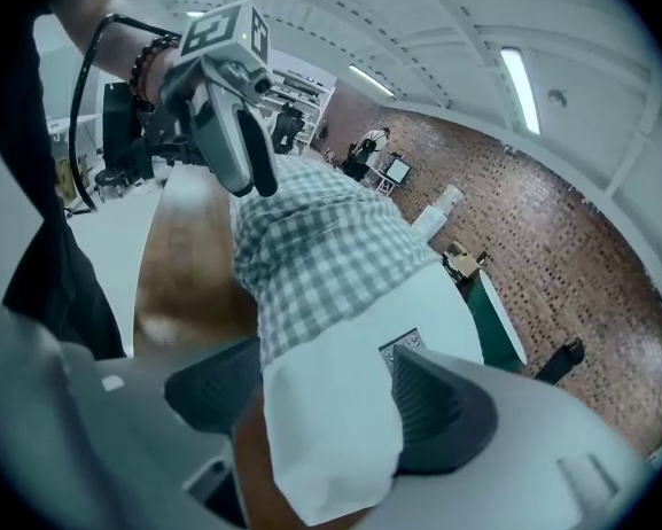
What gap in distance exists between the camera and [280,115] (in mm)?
2369

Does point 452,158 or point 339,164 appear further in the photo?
point 339,164

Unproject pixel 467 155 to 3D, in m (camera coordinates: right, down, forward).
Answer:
(2.413, -1.901, 2.271)

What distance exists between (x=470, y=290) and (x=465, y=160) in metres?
2.277

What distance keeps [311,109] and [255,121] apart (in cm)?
455.2

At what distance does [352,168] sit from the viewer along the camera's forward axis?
342.2cm

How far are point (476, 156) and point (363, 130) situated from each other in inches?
145.36

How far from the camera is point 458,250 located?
217.0 cm

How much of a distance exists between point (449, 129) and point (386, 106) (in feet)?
7.942

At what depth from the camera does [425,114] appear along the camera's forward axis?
286.0 centimetres

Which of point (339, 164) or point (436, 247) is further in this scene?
point (339, 164)

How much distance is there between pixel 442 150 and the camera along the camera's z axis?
2.659m

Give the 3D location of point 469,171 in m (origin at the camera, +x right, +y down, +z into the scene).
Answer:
(2.373, -1.569, 2.272)

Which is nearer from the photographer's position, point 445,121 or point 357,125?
point 445,121

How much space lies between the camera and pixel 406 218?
3.307m

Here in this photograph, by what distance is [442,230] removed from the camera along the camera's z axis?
2.705 metres

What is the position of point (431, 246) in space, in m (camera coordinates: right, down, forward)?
(1.808, -0.329, 2.857)

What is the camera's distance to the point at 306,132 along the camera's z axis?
3.530m

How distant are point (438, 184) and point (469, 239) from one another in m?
1.196

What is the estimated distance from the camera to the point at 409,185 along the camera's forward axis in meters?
3.290

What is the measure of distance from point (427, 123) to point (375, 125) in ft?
5.873
